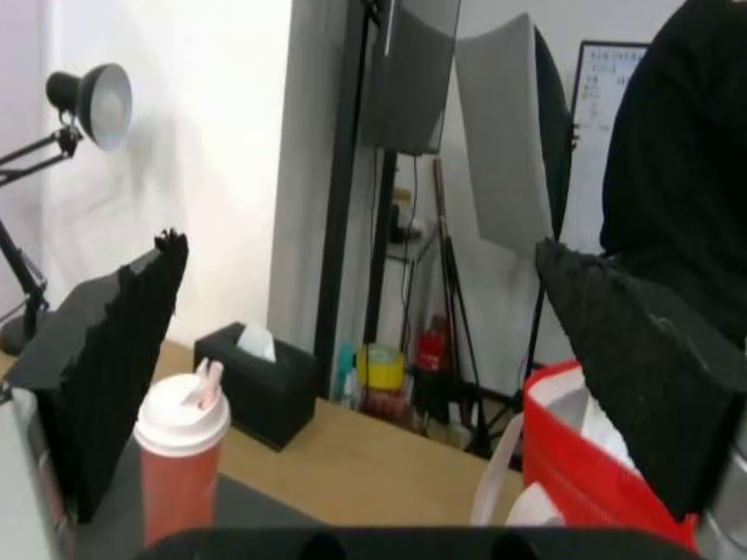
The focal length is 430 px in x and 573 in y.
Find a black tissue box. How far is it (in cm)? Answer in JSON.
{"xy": [271, 397], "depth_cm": 71.0}
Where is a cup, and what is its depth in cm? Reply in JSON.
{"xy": [183, 421], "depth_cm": 39.7}
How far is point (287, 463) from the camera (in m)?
0.70
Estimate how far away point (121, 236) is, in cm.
105.0
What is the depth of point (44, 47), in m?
1.09
